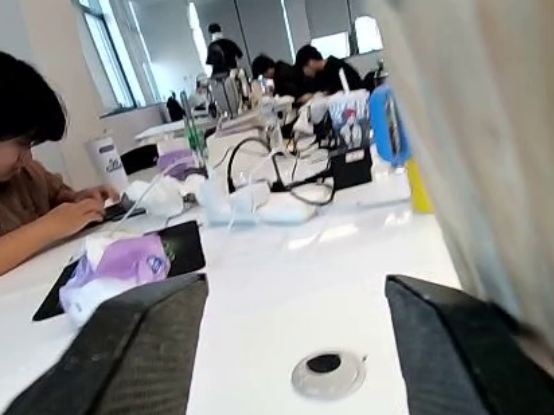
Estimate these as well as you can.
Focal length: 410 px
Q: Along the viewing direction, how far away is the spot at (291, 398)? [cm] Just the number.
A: 30
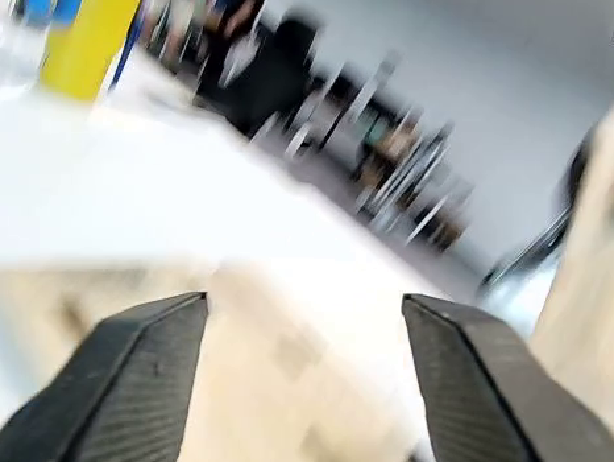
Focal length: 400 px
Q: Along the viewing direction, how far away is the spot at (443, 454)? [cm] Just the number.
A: 7
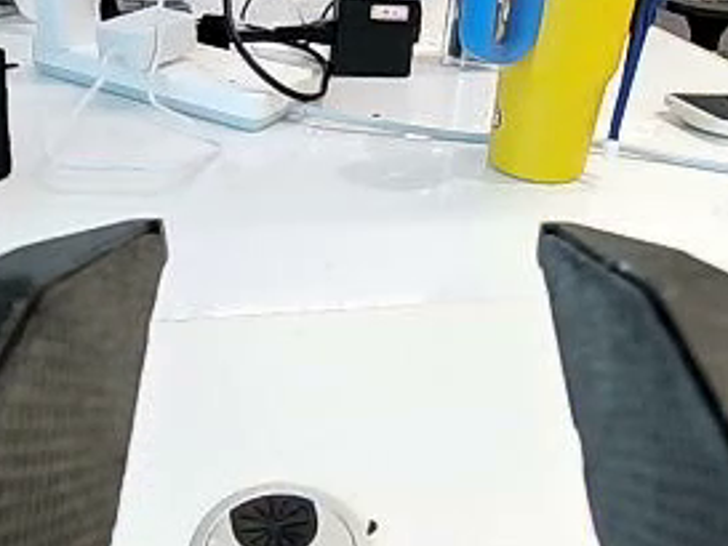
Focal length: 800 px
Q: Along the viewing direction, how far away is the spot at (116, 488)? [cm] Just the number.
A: 9
